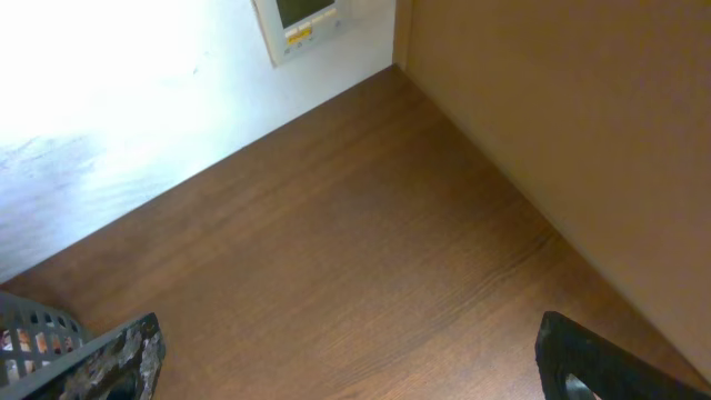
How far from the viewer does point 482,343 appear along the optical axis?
0.485 meters

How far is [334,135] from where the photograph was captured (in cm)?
63.0

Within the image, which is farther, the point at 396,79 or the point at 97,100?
the point at 396,79

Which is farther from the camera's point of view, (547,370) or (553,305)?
(553,305)

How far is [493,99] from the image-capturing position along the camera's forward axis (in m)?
0.520

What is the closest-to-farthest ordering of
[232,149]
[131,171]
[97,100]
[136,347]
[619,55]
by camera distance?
[136,347] → [619,55] → [97,100] → [131,171] → [232,149]

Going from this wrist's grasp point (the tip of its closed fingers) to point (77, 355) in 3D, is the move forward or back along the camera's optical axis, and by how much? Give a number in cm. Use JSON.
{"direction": "back", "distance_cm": 2.5}

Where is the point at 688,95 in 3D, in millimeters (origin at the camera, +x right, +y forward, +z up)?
(293, 312, 91)

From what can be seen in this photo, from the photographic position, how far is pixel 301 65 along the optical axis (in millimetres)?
553

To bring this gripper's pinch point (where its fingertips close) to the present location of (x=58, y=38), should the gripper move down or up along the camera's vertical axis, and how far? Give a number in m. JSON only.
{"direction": "up", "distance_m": 0.189}

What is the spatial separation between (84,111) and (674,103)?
0.608m

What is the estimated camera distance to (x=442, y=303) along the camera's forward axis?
0.508 meters

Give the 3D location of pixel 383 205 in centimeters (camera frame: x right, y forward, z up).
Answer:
(5.0, 57.3, -0.9)

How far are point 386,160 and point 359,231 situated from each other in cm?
13.3

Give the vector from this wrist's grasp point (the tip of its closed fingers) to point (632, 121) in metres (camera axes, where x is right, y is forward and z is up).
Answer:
(0.287, 0.270, 0.114)

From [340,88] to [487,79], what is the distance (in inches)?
10.18

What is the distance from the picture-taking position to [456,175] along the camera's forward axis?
23.27 inches

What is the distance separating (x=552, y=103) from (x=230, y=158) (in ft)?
1.605

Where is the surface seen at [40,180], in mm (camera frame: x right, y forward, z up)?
(-390, 447, 23)

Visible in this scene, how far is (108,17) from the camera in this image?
35.3 cm

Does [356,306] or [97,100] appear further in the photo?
[356,306]

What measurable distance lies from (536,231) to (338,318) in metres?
0.325

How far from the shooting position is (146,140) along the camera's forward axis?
0.495m

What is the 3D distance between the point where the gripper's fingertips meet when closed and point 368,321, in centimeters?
42.8

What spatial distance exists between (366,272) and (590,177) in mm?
319

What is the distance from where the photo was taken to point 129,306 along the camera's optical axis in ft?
1.703

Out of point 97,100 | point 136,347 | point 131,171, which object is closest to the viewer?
point 136,347
